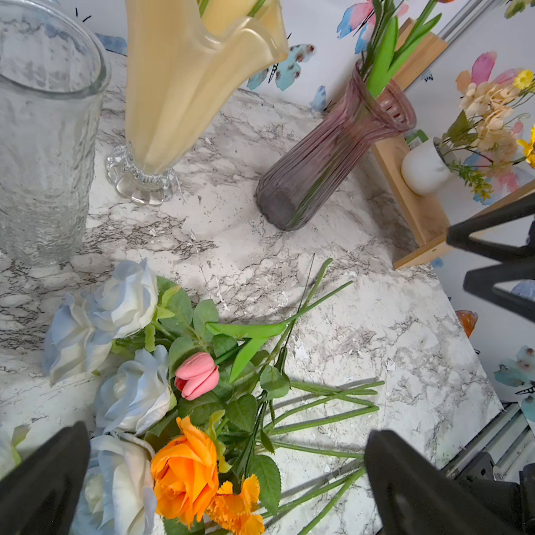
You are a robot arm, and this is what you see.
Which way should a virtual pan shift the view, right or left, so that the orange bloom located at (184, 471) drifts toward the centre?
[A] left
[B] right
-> A
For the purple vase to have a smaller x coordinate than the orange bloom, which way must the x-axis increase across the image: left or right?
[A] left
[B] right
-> A
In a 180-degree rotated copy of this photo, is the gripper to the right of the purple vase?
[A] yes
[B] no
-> A
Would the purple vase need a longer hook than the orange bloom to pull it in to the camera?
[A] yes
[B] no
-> A
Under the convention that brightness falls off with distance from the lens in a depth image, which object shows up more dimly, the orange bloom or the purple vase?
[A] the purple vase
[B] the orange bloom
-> A
